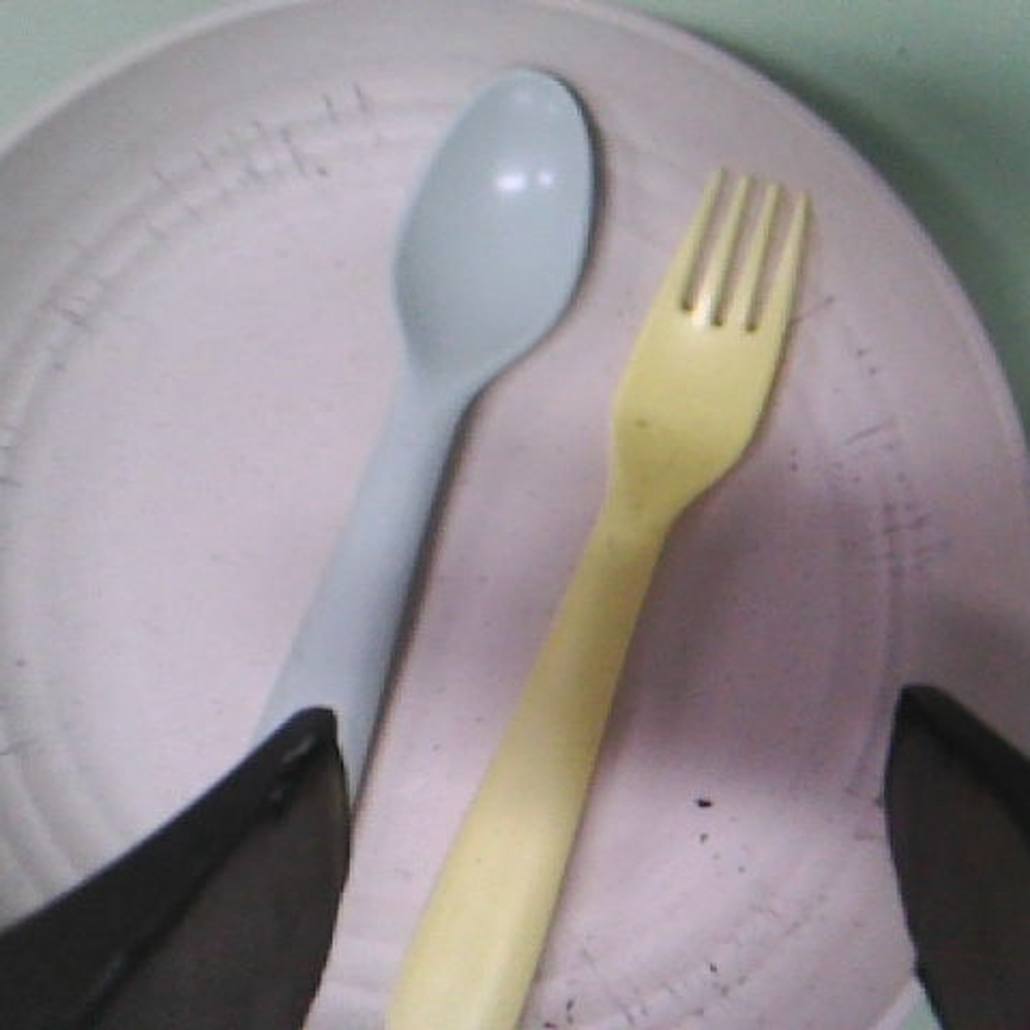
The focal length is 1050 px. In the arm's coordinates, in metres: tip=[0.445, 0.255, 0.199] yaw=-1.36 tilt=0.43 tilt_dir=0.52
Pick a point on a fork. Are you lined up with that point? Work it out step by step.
Fork: at (692, 398)
Spot straight below the gripper: (688, 690)
Gap right in the image: about 0.002 m
Gap up in the image: about 0.051 m
Image right, in the arm's axes = (cos(yaw), sin(yaw)) = (cos(-1.36), sin(-1.36)) = (0.209, -0.978)
Image up, in the arm's axes = (-sin(yaw), cos(yaw)) = (0.978, 0.209)
Move = gap right * image right + gap up * image up = 0.002 * (0.209, -0.978) + 0.051 * (0.978, 0.209) = (0.050, 0.009) m
New position = tip + move = (0.445, 0.255) + (0.050, 0.009) = (0.495, 0.264) m
Length of the move = sqrt(0.050^2 + 0.009^2) = 0.051 m
Lined up (within 0.02 m)? 0.051 >= 0.02, so no
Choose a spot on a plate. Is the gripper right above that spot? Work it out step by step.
Plate: at (168, 333)
Spot straight below the gripper: (688, 690)
Gap right in the image: about -0.092 m
Gap up in the image: about 0.066 m
Image right, in the arm's axes = (cos(yaw), sin(yaw)) = (cos(-1.36), sin(-1.36)) = (0.209, -0.978)
Image up, in the arm's axes = (-sin(yaw), cos(yaw)) = (0.978, 0.209)
Move = gap right * image right + gap up * image up = -0.092 * (0.209, -0.978) + 0.066 * (0.978, 0.209) = (0.045, 0.104) m
New position = tip + move = (0.445, 0.255) + (0.045, 0.104) = (0.490, 0.359) m
Length of the move = sqrt(0.045^2 + 0.104^2) = 0.113 m
Lined up (within 0.02 m)? 0.113 >= 0.02, so no
